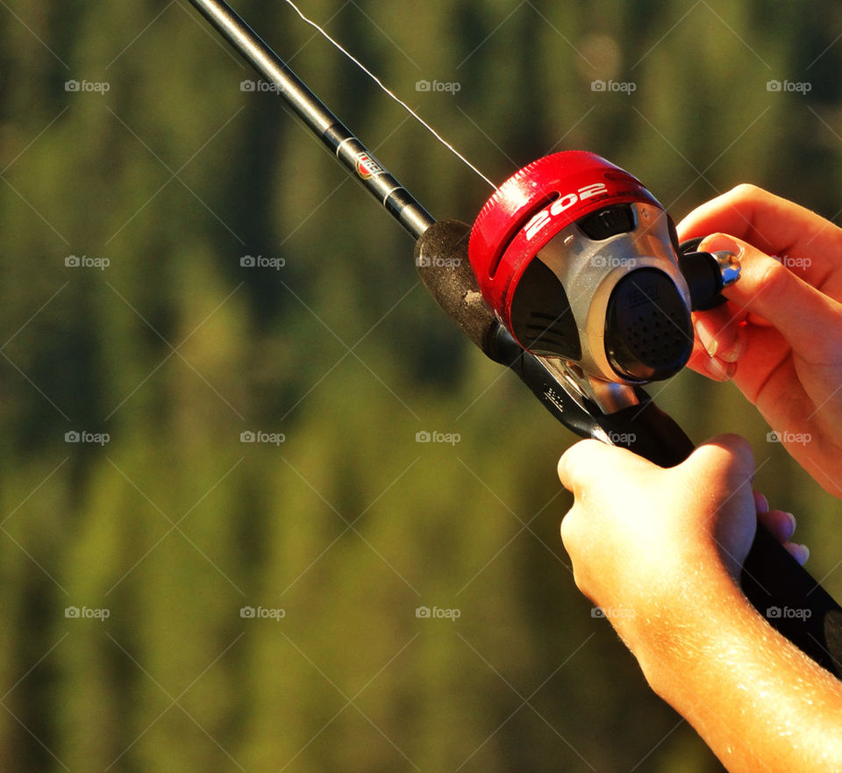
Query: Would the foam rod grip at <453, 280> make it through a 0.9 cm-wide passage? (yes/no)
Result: no
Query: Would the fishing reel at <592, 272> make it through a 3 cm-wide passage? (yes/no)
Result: no
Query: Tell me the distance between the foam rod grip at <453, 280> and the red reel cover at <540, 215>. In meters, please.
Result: 0.082 m
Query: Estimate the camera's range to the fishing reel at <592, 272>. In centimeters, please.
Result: 47.1 cm
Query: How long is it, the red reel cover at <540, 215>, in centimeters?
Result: 6.3 cm
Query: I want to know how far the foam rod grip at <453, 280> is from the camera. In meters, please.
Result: 0.553 m
